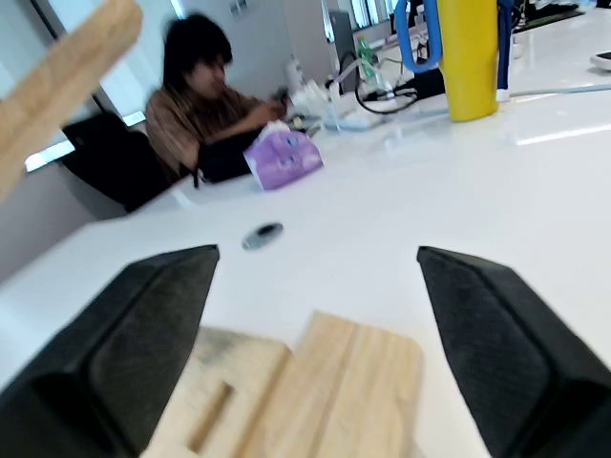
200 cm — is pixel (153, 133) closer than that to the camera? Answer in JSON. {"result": true}
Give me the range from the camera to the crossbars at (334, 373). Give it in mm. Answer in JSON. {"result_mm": 154}
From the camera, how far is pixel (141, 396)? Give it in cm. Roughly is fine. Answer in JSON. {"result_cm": 6}
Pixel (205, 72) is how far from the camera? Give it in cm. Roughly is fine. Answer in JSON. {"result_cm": 106}
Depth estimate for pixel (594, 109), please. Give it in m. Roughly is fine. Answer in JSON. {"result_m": 0.33}
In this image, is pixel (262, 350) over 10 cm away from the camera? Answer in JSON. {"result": true}
